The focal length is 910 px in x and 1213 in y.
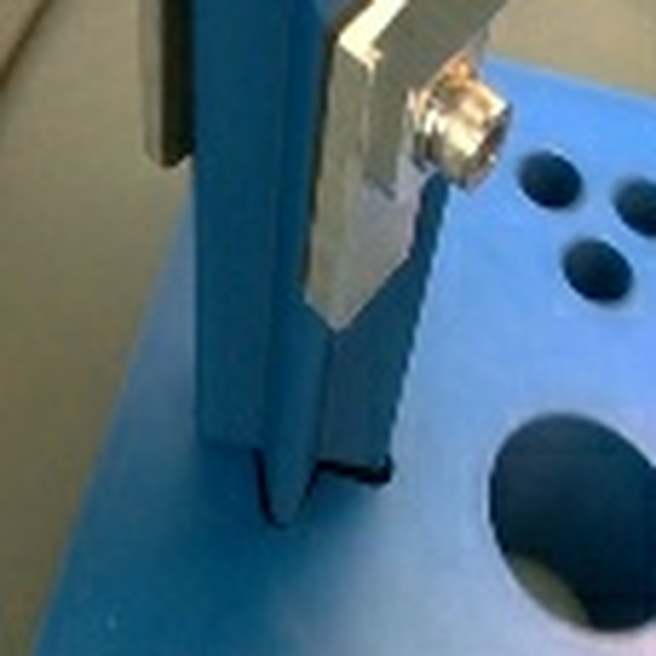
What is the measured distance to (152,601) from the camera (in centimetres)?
17.8

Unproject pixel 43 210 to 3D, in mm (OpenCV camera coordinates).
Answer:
(-96, -30, 296)

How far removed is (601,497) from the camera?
22.8 cm

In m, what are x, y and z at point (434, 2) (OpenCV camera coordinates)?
(0.012, -0.028, 0.108)

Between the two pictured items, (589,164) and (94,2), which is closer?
(589,164)

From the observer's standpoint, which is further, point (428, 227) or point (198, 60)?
point (428, 227)

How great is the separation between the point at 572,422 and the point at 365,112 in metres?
0.123

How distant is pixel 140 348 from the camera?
8.26 inches

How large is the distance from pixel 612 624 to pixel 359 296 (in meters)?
0.132

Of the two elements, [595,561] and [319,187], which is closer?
[319,187]

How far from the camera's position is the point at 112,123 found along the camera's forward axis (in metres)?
0.321

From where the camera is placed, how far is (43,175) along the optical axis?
0.304 meters

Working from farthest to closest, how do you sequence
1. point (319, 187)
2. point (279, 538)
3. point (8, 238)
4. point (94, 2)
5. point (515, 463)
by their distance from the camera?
point (94, 2) > point (8, 238) > point (515, 463) > point (279, 538) > point (319, 187)

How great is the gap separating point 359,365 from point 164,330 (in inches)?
2.31

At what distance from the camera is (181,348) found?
8.33 inches

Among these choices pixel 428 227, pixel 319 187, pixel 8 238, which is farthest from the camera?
pixel 8 238

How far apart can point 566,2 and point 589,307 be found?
0.187 m

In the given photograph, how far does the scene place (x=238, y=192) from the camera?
0.498ft

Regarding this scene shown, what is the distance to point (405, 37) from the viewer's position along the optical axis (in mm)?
111

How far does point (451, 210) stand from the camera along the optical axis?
247 mm

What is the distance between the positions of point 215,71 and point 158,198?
6.81 inches

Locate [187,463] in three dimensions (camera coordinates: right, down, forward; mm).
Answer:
(-31, 22, 196)

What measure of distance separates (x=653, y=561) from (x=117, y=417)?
4.93 inches
